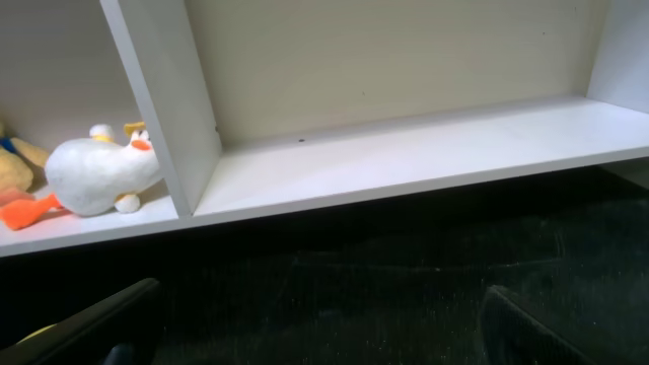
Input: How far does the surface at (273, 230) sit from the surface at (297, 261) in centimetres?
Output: 6.9cm
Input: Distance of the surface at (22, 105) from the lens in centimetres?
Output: 41.3cm
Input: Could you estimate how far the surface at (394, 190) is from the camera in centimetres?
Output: 31.8cm
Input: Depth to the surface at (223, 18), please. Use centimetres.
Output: 40.8cm
